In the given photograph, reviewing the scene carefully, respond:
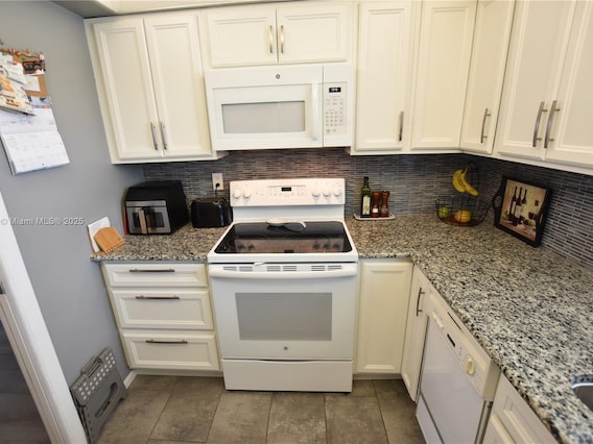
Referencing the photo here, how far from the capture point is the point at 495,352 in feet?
2.77

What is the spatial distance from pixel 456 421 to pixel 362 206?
124 cm

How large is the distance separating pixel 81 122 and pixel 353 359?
2015 mm

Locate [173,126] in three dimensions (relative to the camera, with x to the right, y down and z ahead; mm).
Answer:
(-729, -566, 1701)

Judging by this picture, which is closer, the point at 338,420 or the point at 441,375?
the point at 441,375

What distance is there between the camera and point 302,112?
1.61m

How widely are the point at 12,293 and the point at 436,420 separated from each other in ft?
6.05

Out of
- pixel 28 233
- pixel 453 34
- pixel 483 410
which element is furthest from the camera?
pixel 453 34

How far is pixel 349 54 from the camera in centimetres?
156

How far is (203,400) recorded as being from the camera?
1728 millimetres

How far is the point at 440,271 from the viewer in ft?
4.28

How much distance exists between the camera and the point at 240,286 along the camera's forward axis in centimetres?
154

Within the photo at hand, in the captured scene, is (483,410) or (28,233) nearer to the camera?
(483,410)

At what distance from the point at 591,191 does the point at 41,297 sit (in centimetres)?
240

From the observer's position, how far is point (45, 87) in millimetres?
1276

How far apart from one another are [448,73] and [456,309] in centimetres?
126

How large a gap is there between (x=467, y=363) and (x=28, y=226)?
177 centimetres

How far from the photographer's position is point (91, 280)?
61.3 inches

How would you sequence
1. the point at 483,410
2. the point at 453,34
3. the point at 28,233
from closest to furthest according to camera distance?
the point at 483,410
the point at 28,233
the point at 453,34

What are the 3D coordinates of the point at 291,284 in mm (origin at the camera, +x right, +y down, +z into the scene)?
(-27, 323, 1522)

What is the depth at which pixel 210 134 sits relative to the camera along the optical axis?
1687mm

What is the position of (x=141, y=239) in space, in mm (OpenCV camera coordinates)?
(-967, 107, 1777)

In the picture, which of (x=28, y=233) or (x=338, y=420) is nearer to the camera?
(x=28, y=233)
